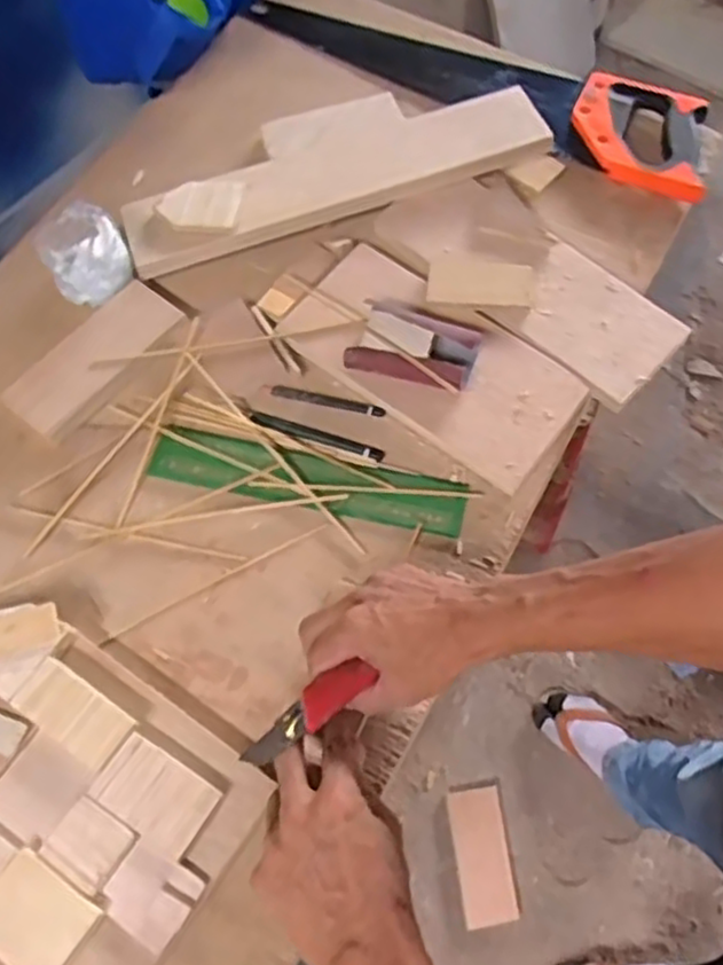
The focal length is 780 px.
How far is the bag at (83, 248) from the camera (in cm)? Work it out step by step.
Edge pixels: (56, 213), (114, 295)
Actual span across the line of sight: about 8.7 cm
Span in pixels = sqrt((114 - 56)^2 + (295 - 213)^2) = 100 px
Distance from the camera = focal length * actual span / span in pixels = 780 * 8.7 / 100 = 67.9 cm
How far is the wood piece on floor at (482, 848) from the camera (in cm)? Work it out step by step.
Edge pixels: (470, 786), (493, 926)
Actual span across the line of sight: about 22.7 cm
Span in pixels = sqrt((493 - 470)^2 + (926 - 786)^2) = 142 px
Distance from the camera = focal length * actual span / span in pixels = 780 * 22.7 / 142 = 124.7 cm
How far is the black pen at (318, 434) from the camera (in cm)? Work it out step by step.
Edge pixels: (244, 412), (383, 460)
Actual span across the line of sight: about 12.1 cm
Span in pixels = sqrt((383 - 244)^2 + (460 - 412)^2) = 147 px
Distance from the camera = focal length * actual span / span in pixels = 780 * 12.1 / 147 = 64.2 cm
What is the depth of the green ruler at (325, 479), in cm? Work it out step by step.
Edge pixels: (155, 450), (465, 513)
Actual span across the line of sight: about 25.4 cm
Span in pixels = sqrt((465 - 155)^2 + (513 - 450)^2) = 316 px
Distance from the camera = focal length * actual span / span in pixels = 780 * 25.4 / 316 = 62.7 cm
